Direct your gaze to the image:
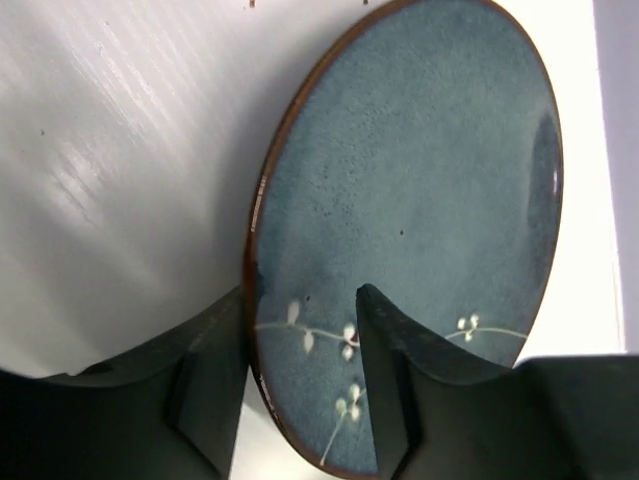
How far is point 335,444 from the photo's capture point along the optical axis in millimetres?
171

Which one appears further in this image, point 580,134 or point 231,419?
point 580,134

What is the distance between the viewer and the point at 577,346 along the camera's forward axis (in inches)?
14.59

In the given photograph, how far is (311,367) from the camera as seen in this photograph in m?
0.16

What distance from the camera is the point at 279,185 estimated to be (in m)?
0.14

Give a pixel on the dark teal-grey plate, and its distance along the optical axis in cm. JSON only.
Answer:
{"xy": [419, 179], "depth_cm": 18.5}

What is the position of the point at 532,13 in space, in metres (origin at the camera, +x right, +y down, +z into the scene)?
(0.124, -0.132, 0.237)

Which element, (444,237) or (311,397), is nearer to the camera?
(311,397)

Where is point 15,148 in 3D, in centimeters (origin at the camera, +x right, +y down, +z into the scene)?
(-7.7, -2.3, 10.1)

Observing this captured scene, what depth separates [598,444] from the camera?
1.16 inches

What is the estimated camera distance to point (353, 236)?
16.6 centimetres

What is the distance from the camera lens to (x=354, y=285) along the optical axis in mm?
171

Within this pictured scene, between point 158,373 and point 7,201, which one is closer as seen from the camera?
point 158,373

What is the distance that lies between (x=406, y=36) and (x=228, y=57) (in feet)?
0.23

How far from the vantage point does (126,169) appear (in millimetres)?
118

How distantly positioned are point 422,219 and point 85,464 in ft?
0.54

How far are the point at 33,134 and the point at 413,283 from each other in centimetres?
15.8

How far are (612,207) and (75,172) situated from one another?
427 millimetres
